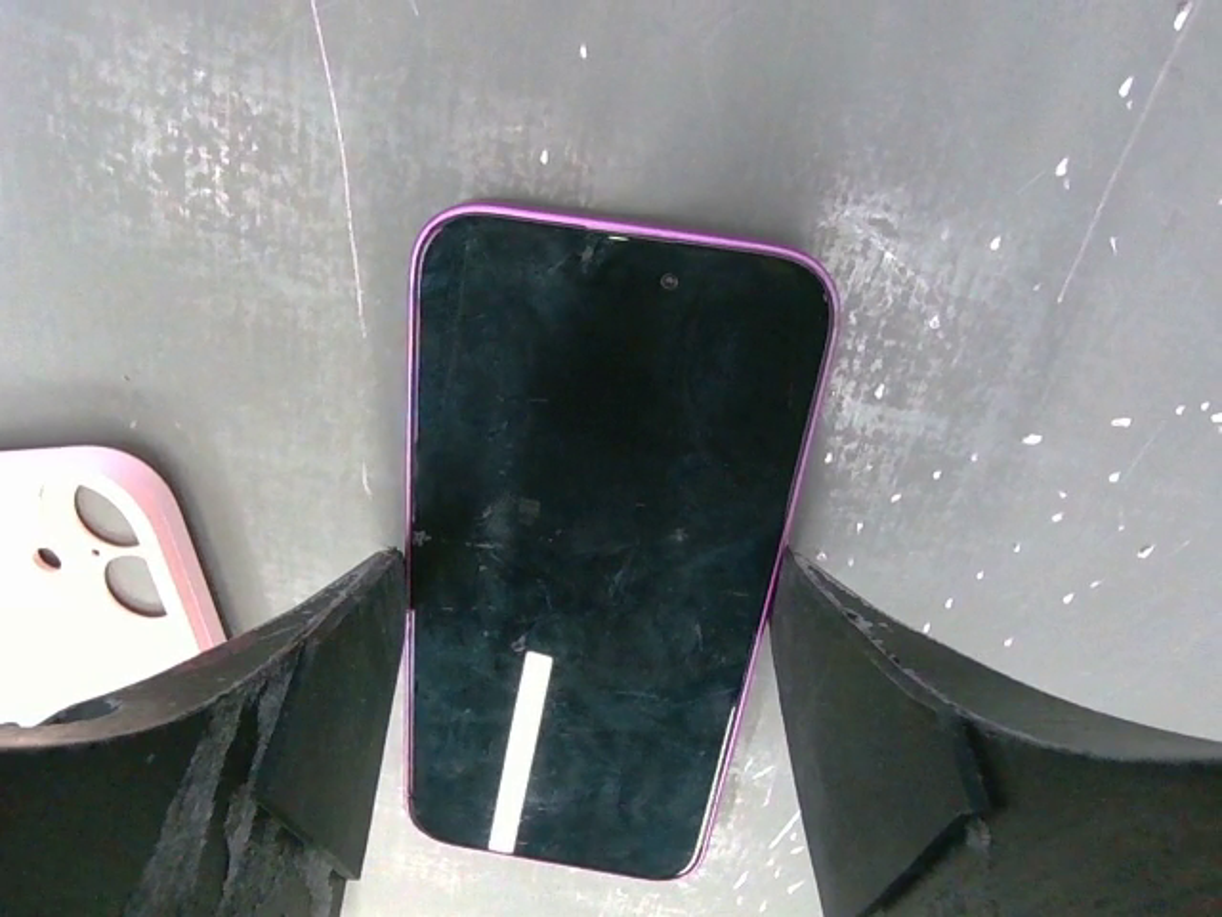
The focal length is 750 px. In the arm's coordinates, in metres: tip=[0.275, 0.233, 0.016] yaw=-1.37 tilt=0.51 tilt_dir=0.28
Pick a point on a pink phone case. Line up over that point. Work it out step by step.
Pink phone case: at (592, 224)
Going straight down, the gripper lands at: (592, 566)
Gap right in the picture ~ 0.000 m
Gap up in the picture ~ 0.065 m
Picture right, in the arm's axes = (cos(yaw), sin(yaw)) = (cos(-1.37), sin(-1.37)) = (0.199, -0.980)
Picture up, in the arm's axes = (-sin(yaw), cos(yaw)) = (0.980, 0.199)
Move = gap right * picture right + gap up * picture up = 0.000 * (0.199, -0.980) + 0.065 * (0.980, 0.199) = (0.064, 0.013) m
Goal = tip + move = (0.275, 0.233) + (0.064, 0.013) = (0.339, 0.246) m
Length of the move = sqrt(0.064**2 + 0.013**2) = 0.065 m
Lined up before the move (within 0.02 m)? 0.065 >= 0.02, so no
